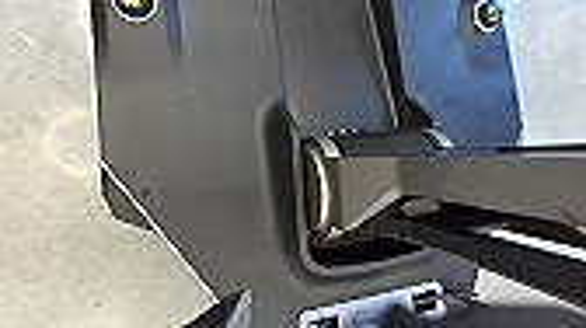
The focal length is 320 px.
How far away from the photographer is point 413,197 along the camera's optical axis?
0.918 ft

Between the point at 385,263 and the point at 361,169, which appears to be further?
the point at 385,263

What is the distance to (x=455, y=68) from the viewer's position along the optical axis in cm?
51.4

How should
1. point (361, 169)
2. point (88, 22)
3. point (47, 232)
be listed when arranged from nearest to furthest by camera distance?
point (361, 169), point (88, 22), point (47, 232)

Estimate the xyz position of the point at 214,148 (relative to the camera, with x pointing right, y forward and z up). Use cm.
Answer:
(-9.6, 38.9, 2.0)

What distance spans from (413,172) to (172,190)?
0.270 metres

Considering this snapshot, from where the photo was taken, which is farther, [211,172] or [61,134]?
[61,134]

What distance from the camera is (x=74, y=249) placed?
2.054 ft

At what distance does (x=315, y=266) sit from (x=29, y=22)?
0.687 m

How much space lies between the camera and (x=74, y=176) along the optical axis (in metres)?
0.620

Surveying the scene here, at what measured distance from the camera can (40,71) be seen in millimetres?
606

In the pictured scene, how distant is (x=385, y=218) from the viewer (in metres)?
0.291

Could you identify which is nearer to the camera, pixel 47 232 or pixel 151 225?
pixel 151 225

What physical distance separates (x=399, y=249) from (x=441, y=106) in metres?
0.234

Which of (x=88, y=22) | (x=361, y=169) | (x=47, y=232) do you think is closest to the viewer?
(x=361, y=169)

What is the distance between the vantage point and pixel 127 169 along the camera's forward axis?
365 mm

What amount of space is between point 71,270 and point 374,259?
59.7 cm

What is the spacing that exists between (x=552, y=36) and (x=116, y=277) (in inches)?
55.05

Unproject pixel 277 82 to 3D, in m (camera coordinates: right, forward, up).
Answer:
(-0.021, 0.418, 0.109)

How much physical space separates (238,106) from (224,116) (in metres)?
0.022

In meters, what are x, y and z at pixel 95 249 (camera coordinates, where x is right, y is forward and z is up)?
(-0.395, 0.634, -0.171)

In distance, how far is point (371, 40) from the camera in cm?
51.4

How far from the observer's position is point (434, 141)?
1.259 feet
